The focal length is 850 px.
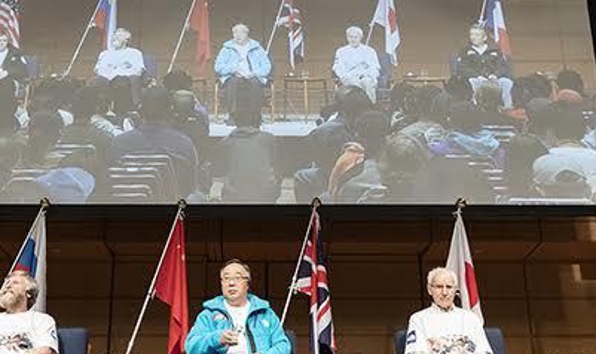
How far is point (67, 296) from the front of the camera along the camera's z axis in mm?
6782

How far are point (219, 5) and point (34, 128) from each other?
1.70m

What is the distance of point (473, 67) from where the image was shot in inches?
252

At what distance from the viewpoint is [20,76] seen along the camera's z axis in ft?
20.5

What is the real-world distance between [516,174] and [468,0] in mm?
1457

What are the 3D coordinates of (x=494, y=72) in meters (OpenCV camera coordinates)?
(1.46, -0.79, 6.40)

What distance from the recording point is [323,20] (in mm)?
6512

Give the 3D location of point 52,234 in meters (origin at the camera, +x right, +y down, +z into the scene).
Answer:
(-1.86, 0.43, 6.34)

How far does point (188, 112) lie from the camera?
20.3 feet

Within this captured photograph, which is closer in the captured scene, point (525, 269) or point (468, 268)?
point (468, 268)

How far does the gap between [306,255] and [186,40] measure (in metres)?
1.98

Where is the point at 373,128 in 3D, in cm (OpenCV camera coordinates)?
(55, -36, 621)

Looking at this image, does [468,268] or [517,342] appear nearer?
[468,268]

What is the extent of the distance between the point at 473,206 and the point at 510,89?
3.24 ft

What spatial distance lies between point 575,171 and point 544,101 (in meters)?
0.58

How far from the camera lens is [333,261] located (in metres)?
6.93

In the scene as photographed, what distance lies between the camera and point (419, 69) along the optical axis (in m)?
6.39

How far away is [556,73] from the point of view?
6.43 meters

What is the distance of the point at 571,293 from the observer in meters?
7.01

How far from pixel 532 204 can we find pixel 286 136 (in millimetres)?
1793
